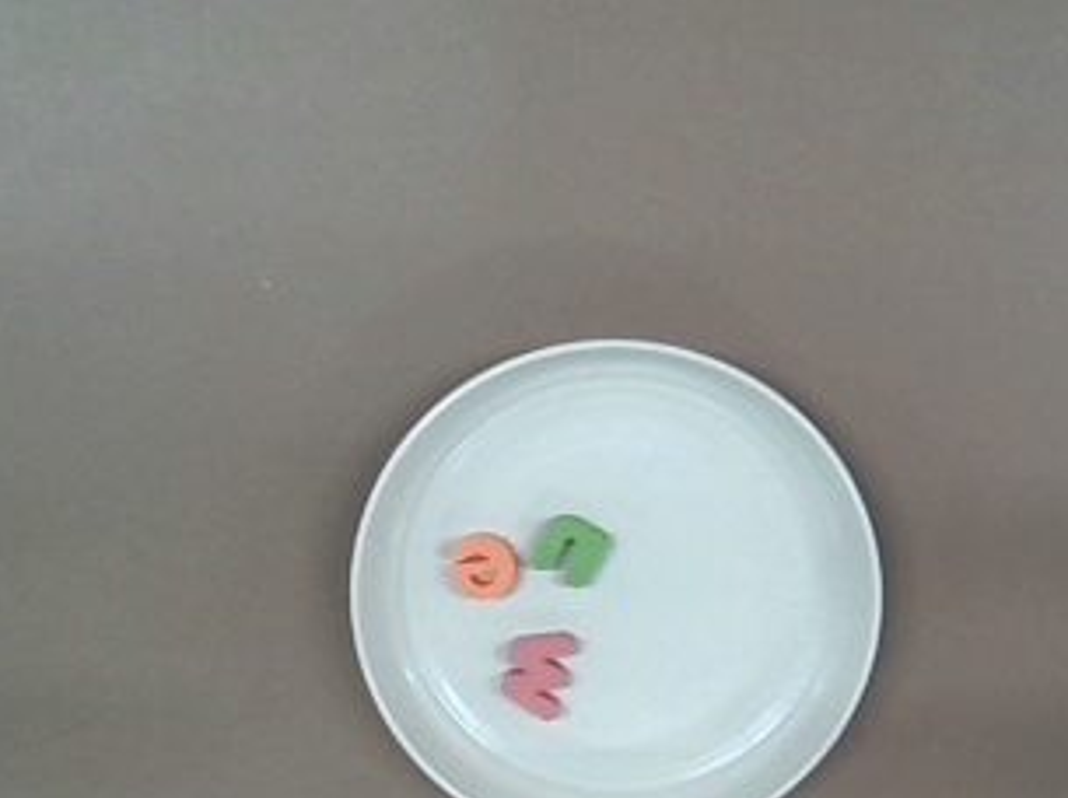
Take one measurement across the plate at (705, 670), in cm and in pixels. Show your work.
Real size ≈ 19.8 cm
Opposite edges: (351, 595), (880, 595)
Size in the image = 880 - 351 = 529 px
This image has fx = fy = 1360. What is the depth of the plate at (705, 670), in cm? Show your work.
Distance = focal length × real size / size in the image = 1360 × 19.8 / 529 = 50.9 cm
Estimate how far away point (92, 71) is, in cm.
48.4
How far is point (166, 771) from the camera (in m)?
0.548
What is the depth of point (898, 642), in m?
0.536
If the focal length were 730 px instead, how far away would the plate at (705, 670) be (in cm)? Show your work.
Distance = focal length × real size / size in the image = 730 × 19.8 / 529 = 27.3 cm
